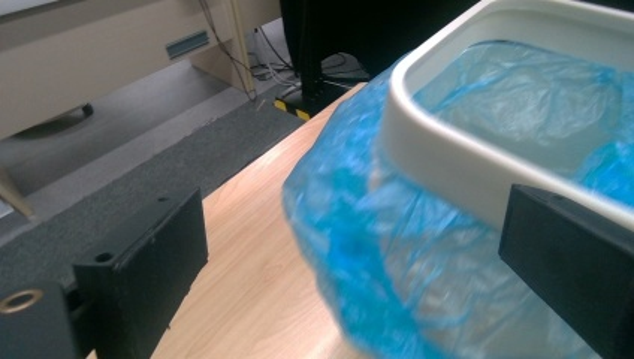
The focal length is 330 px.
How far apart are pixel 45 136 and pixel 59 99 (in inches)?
23.03

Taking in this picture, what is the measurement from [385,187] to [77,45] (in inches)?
55.47

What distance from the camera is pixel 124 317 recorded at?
60mm

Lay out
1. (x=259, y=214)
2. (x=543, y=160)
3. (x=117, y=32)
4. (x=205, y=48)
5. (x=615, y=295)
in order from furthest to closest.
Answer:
1. (x=205, y=48)
2. (x=117, y=32)
3. (x=259, y=214)
4. (x=543, y=160)
5. (x=615, y=295)

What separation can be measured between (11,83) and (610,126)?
1.50 meters

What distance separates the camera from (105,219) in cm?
125.0

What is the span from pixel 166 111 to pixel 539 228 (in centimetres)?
189.9

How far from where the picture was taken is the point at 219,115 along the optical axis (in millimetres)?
1686

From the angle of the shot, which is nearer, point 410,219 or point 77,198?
point 410,219

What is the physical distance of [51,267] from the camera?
1115mm

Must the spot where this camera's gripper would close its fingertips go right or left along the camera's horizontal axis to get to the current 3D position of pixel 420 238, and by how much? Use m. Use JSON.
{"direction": "right", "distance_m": 0.035}

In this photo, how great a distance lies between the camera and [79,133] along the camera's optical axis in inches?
63.54

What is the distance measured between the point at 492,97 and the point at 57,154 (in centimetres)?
185.9

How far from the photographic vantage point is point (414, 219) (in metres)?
0.14

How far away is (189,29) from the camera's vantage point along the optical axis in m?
1.41

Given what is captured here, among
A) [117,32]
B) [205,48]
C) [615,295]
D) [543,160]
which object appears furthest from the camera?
[205,48]

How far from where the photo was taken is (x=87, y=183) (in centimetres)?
138.2

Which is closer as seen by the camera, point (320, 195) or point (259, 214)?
point (320, 195)

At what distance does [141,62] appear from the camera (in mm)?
1333

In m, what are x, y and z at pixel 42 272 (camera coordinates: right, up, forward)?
(-0.941, -0.320, 1.101)

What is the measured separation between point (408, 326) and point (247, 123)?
5.226 feet

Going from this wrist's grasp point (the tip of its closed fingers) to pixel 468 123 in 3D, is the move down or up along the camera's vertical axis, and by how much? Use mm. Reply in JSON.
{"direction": "up", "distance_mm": 46}

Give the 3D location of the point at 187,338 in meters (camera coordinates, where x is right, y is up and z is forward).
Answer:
(-0.157, -0.192, 0.390)

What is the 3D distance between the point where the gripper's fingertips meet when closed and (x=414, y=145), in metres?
0.05

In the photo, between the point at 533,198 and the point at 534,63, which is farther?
the point at 534,63

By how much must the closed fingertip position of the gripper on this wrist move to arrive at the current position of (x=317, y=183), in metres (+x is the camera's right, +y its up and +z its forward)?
(-0.010, 0.006, 0.048)

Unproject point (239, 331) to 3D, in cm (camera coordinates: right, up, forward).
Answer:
(-9.5, -18.5, 39.5)
